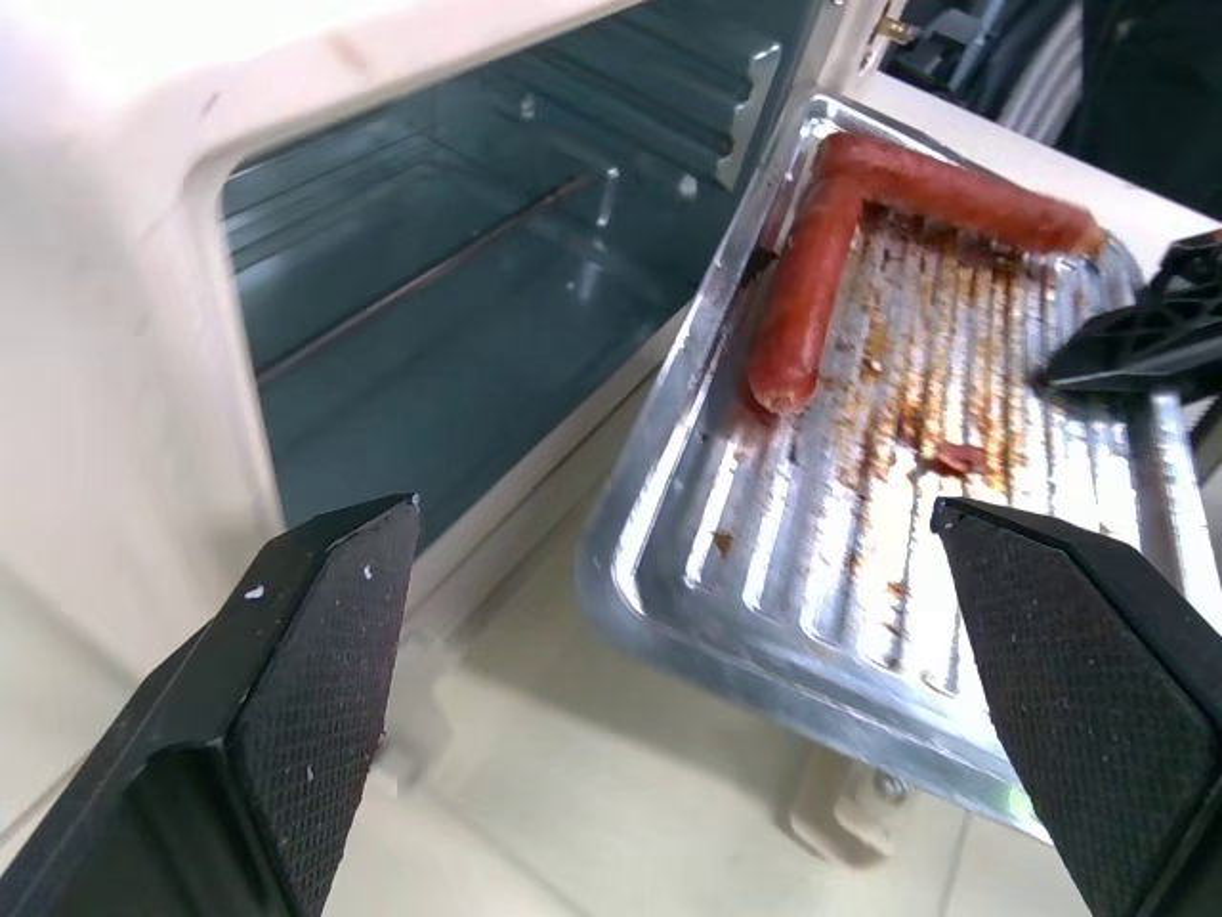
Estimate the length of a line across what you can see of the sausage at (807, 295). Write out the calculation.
Physical span ≈ 1.7 cm
Edges: (773, 286), (834, 302)
Apparent span = sqrt((834 - 773)^2 + (302 - 286)^2) = 63 px
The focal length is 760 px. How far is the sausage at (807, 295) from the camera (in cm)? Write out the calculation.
Distance from the camera = focal length * physical span / apparent span = 760 * 1.7 / 63 = 20.5 cm
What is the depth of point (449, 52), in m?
0.093
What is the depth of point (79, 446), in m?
0.096
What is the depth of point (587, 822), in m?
0.209
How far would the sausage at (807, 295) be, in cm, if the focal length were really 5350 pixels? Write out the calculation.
Distance from the camera = focal length * physical span / apparent span = 5350 * 1.7 / 63 = 144.4 cm
